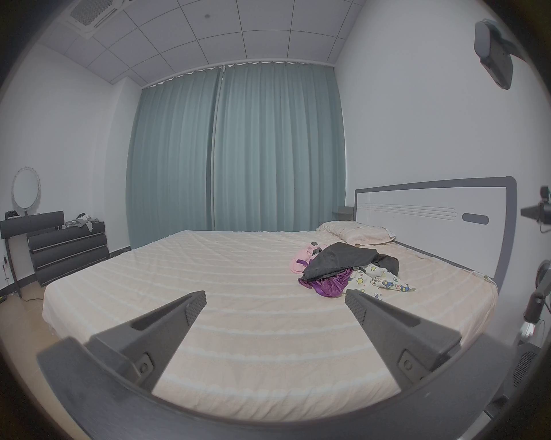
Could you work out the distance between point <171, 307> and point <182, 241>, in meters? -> Approximately 1.257 meters
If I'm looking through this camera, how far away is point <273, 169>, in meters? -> Approximately 1.766 meters
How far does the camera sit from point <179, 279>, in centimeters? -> Approximately 52.2 centimeters
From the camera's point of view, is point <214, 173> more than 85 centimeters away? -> Yes
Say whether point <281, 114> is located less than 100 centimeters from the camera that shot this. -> No
